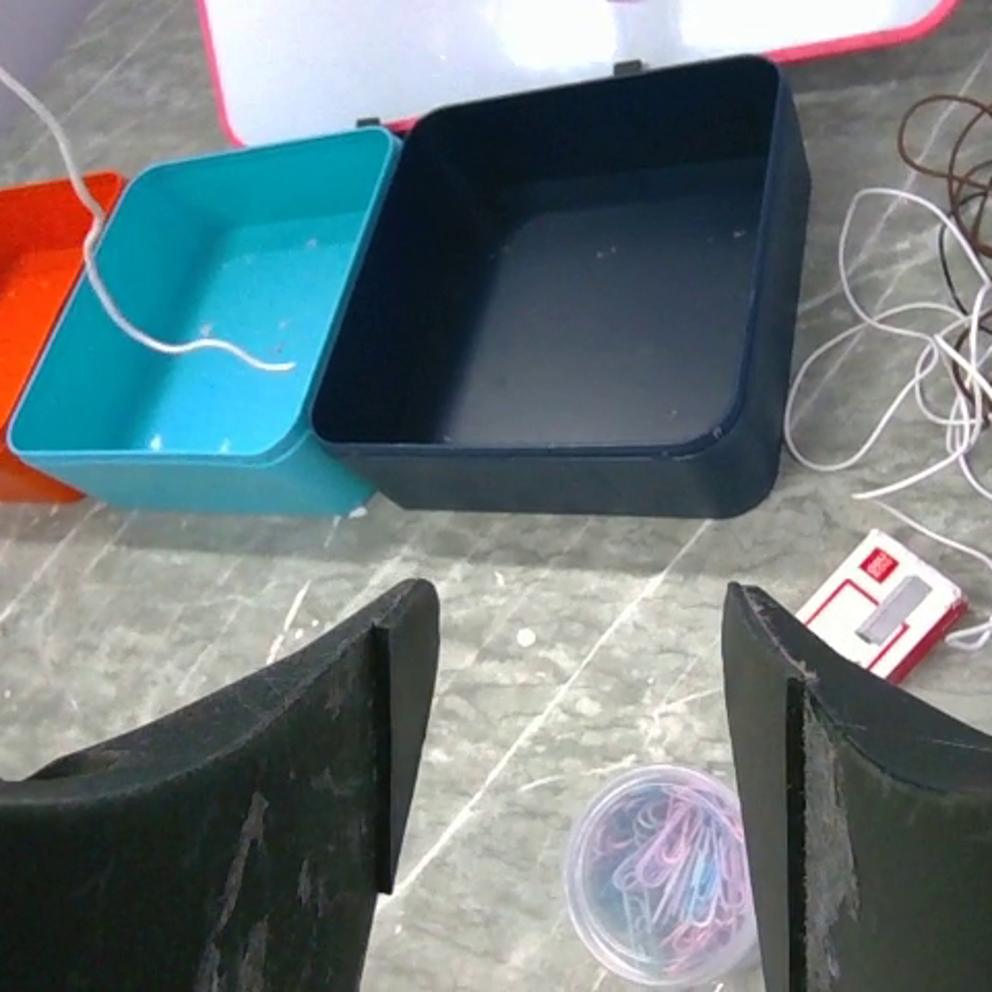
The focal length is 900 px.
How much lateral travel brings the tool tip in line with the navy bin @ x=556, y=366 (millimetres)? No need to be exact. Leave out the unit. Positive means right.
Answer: -21
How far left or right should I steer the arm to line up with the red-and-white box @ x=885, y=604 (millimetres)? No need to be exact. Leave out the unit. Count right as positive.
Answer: +95
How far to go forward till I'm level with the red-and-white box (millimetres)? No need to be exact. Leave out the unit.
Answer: 81
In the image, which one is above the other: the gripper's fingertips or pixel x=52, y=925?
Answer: the gripper's fingertips
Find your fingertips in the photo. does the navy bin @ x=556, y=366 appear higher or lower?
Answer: higher
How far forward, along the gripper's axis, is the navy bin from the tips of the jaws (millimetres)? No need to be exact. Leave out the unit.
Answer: 223
